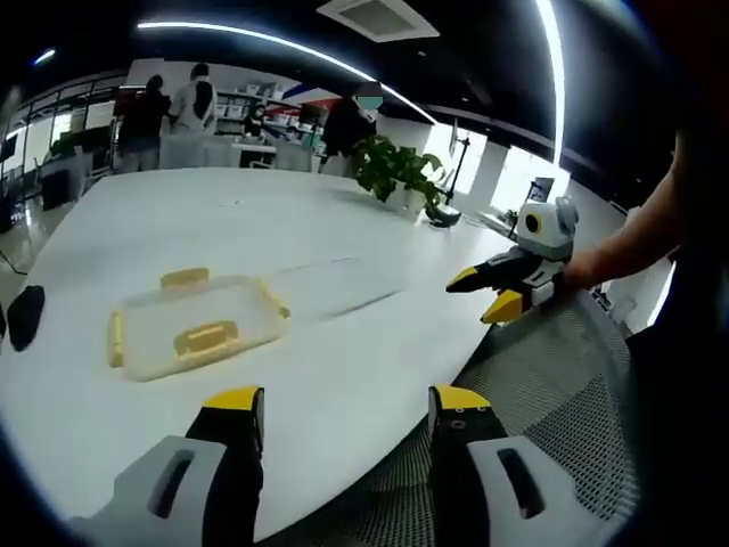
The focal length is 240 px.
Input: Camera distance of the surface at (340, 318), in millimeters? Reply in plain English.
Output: The surface at (340, 318) is at a depth of 284 mm.
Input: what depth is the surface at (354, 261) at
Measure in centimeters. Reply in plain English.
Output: The range from the camera to the surface at (354, 261) is 42.7 cm.
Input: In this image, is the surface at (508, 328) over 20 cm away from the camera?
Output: Yes.
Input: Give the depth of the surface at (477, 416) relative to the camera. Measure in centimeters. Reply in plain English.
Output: Along the camera's viewing axis, the surface at (477, 416) is 7.4 cm out.
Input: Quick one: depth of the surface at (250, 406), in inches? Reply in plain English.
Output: From the viewpoint of this photo, the surface at (250, 406) is 3.2 in away.
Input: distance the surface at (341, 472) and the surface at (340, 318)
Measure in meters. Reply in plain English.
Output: In the real scene, the surface at (341, 472) and the surface at (340, 318) are separated by 0.178 m, point to point.
